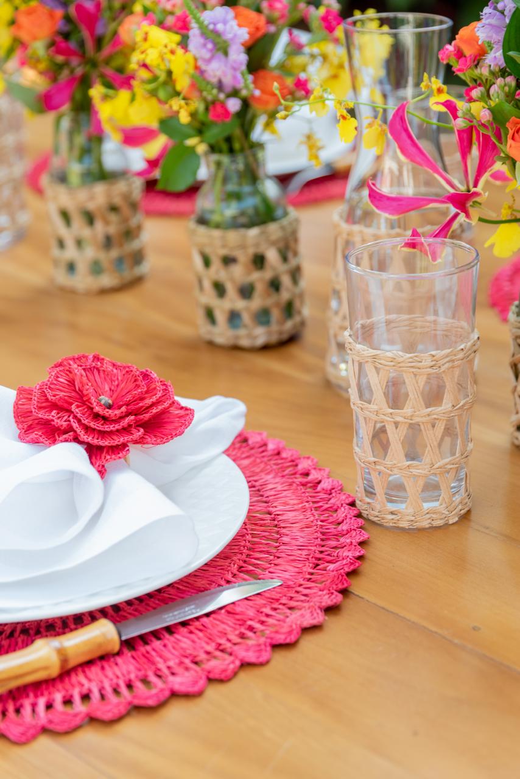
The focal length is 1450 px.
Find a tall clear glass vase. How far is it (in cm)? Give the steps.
Pixel: (388, 84)
Edges: (338, 386), (407, 13)
Apparent size = √((407 − 338)² + (386 − 13)²) = 379 px
True size ≈ 24.7 cm
Distance = focal length × true size / apparent size = 1450 × 24.7 / 379 = 94.5 cm
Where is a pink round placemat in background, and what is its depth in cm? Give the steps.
Pixel: (187, 199)
Edges: (28, 185), (344, 196)
Apparent size = √((344 − 28)² + (196 − 185)²) = 316 px
True size ≈ 30.3 cm
Distance = focal length × true size / apparent size = 1450 × 30.3 / 316 = 139.0 cm
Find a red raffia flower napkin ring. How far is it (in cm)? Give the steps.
Pixel: (99, 409)
Edges: (14, 404), (192, 412)
Apparent size = √((192 − 14)² + (412 − 404)²) = 178 px
True size ≈ 9.8 cm
Distance = focal length × true size / apparent size = 1450 × 9.8 / 178 = 79.8 cm
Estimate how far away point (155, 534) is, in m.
0.74
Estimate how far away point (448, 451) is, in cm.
81.6
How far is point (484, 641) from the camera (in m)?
0.74
